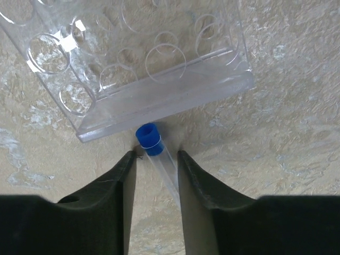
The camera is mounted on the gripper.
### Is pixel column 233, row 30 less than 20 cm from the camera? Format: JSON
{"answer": true}

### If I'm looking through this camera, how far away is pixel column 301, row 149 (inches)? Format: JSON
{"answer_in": 5.9}

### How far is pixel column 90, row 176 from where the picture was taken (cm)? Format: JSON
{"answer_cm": 16.1}

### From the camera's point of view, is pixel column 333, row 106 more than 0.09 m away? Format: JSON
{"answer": true}

